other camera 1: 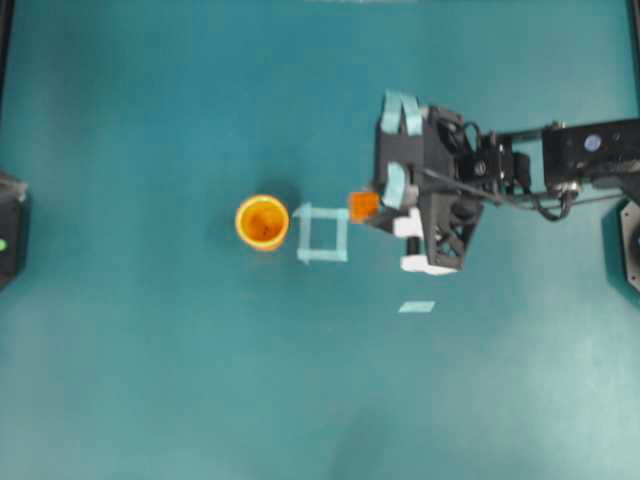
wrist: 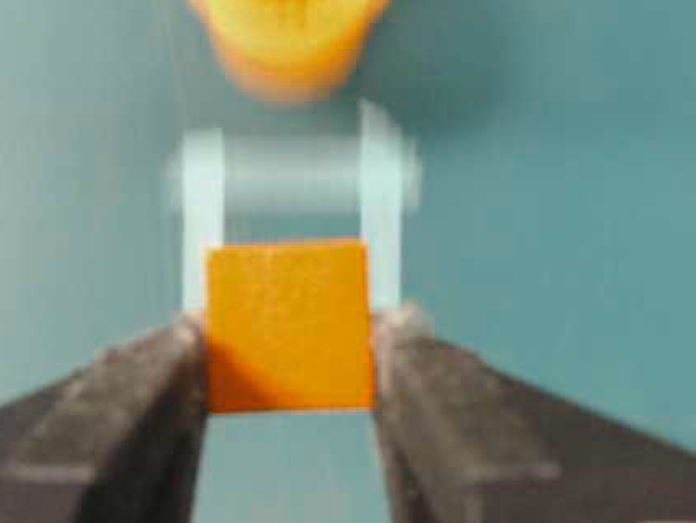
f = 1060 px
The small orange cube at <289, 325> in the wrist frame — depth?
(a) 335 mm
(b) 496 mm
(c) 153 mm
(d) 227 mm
c
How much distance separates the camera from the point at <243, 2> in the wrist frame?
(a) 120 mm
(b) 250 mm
b
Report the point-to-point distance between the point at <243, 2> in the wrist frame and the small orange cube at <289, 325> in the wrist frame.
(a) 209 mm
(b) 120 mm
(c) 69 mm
b
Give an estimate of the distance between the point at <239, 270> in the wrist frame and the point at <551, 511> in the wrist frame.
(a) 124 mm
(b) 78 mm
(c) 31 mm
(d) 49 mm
b
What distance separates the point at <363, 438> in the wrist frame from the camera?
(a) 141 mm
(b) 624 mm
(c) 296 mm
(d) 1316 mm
c
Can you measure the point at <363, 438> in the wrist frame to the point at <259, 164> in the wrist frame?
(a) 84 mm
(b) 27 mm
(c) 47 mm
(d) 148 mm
a
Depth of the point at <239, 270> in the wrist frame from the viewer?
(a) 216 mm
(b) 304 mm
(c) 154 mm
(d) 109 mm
c
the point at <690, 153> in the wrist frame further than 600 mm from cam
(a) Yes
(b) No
b
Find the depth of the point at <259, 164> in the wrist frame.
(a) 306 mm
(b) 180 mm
a
